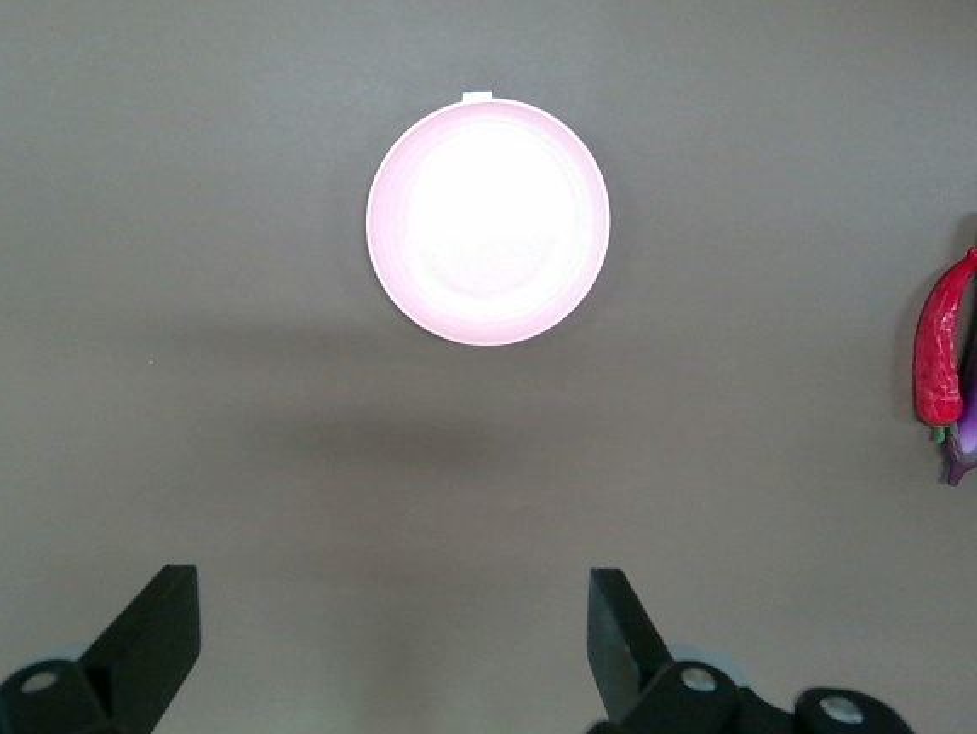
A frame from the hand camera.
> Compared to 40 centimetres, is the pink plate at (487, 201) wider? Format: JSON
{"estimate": false}
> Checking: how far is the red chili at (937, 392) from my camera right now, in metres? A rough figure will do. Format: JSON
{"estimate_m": 0.59}
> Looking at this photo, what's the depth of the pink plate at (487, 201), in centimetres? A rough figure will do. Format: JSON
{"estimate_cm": 55}
